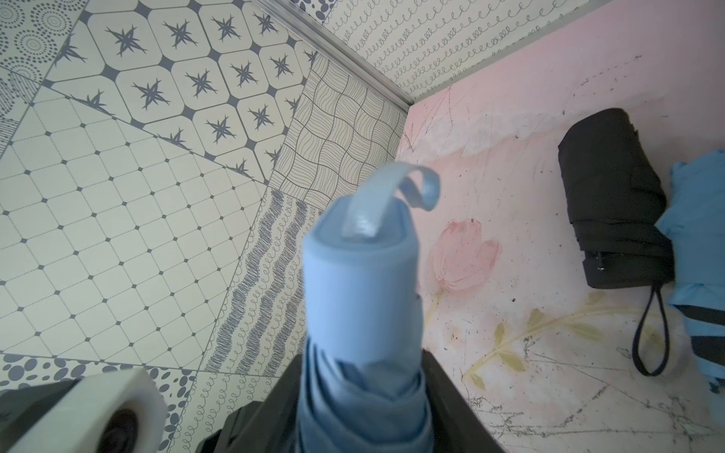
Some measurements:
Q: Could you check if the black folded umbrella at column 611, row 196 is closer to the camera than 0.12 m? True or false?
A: False.
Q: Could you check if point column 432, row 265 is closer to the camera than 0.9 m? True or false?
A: True.
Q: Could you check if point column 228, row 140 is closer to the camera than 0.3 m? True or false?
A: False.
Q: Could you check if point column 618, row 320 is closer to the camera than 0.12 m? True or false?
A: False.
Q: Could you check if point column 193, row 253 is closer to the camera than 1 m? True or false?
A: True.
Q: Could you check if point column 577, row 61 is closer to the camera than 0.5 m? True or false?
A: True.
